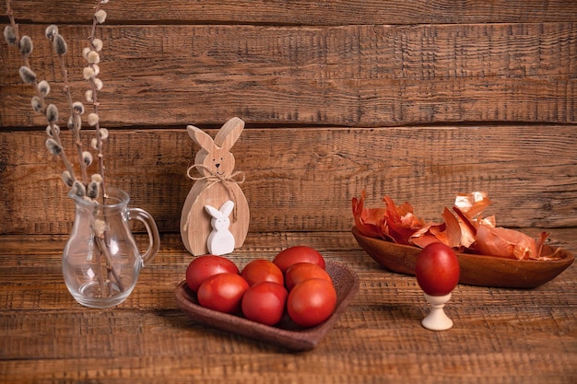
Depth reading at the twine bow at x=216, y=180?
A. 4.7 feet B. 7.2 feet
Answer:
A. 4.7 feet
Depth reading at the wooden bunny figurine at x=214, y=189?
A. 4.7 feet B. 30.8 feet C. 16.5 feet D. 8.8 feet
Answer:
A. 4.7 feet
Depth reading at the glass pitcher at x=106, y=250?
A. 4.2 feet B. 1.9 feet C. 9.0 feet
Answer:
A. 4.2 feet
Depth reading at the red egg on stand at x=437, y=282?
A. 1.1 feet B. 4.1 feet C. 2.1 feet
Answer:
B. 4.1 feet
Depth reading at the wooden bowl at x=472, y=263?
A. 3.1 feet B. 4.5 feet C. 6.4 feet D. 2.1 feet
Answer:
B. 4.5 feet
